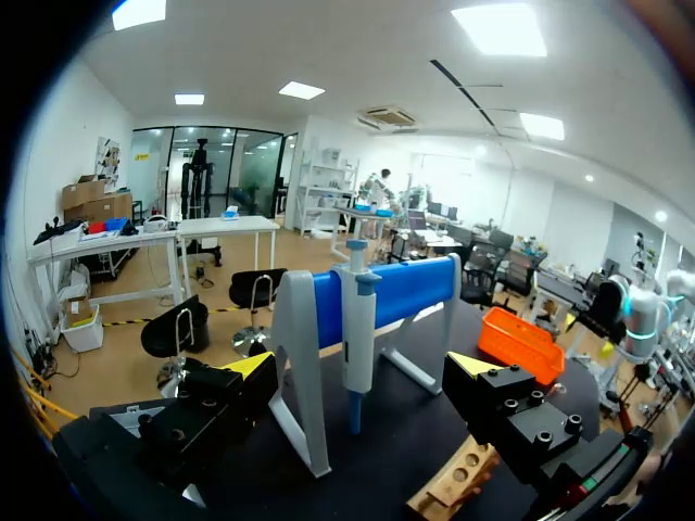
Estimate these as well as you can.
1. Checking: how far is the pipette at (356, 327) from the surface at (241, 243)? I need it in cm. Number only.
375.1
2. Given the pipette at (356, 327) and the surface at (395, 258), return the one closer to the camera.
pipette at (356, 327)
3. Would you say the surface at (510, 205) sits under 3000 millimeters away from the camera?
nope
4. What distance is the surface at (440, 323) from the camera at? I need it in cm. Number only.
67.6
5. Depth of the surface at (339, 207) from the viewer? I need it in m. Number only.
3.573
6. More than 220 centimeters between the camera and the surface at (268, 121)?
yep
